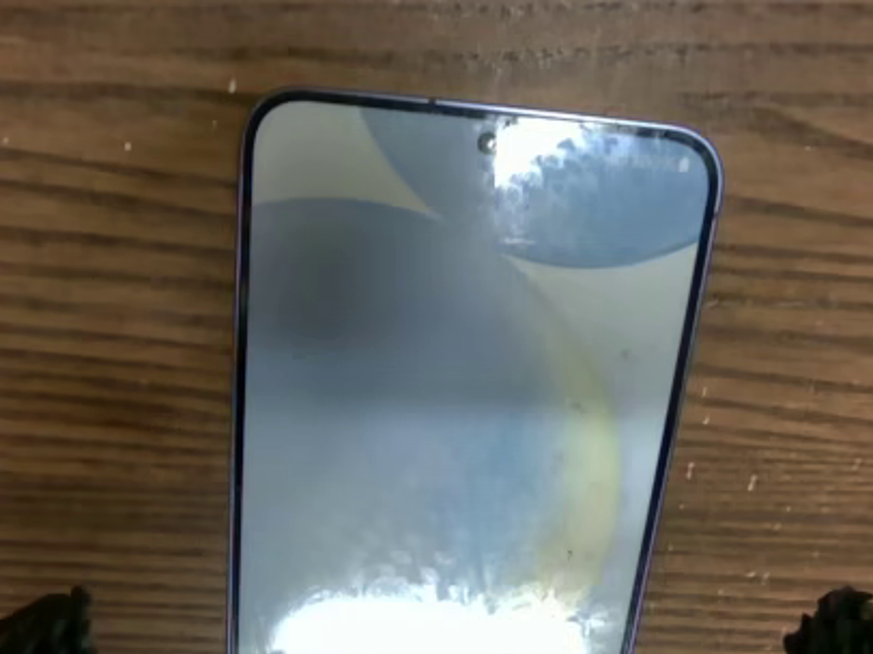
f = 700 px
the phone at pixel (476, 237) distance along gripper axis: 48 mm
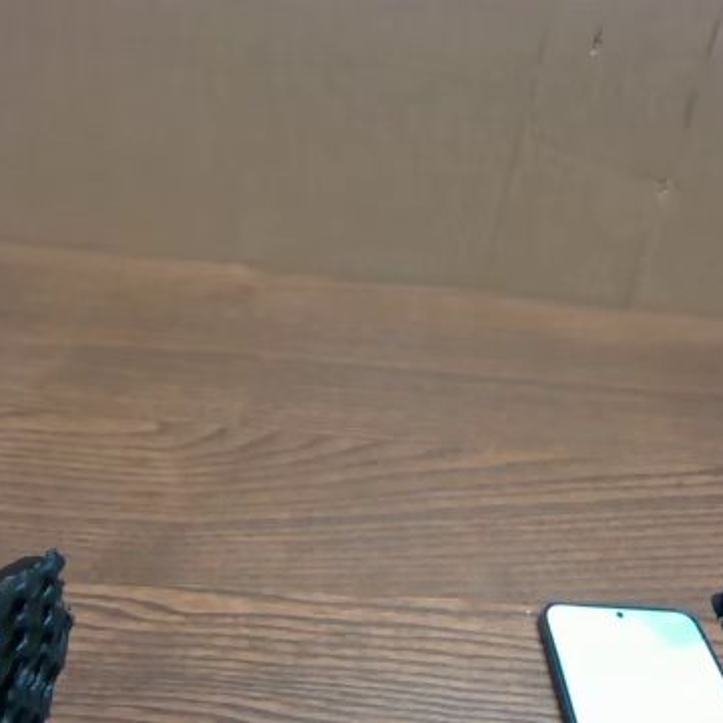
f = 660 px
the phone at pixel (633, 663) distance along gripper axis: 125 mm
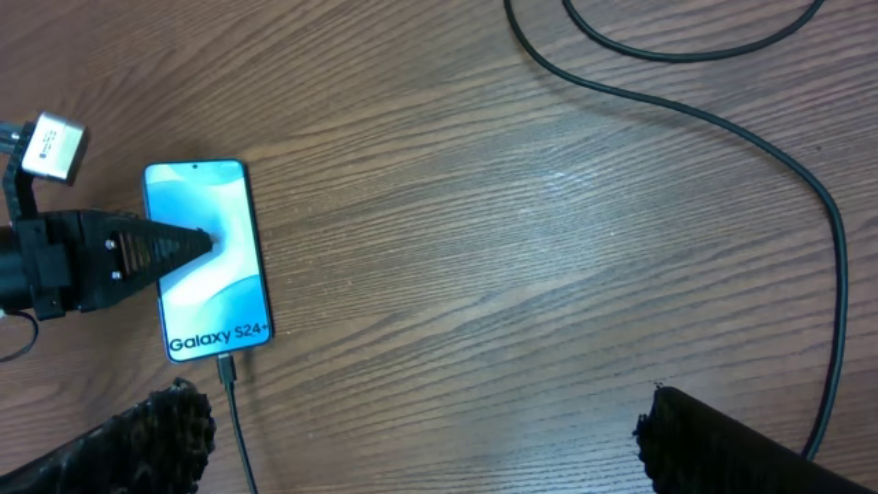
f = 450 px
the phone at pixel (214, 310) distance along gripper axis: 228 mm
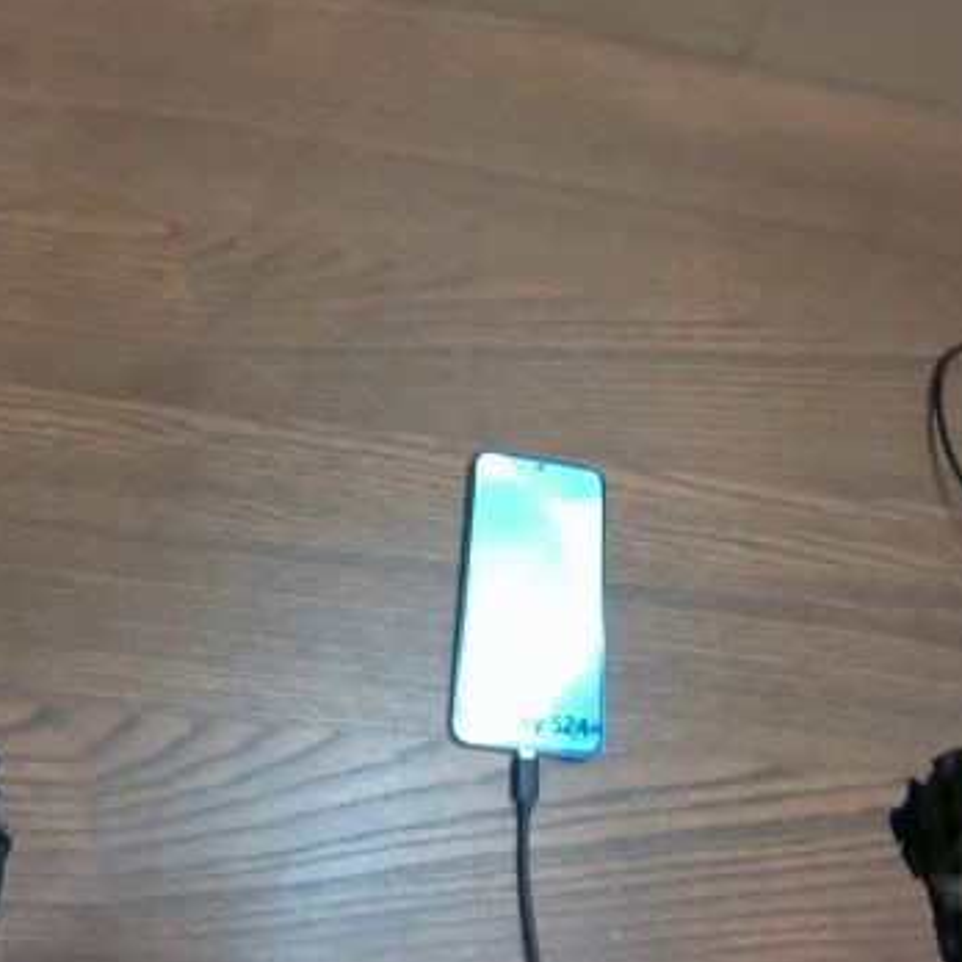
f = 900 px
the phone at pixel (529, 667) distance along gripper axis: 295 mm
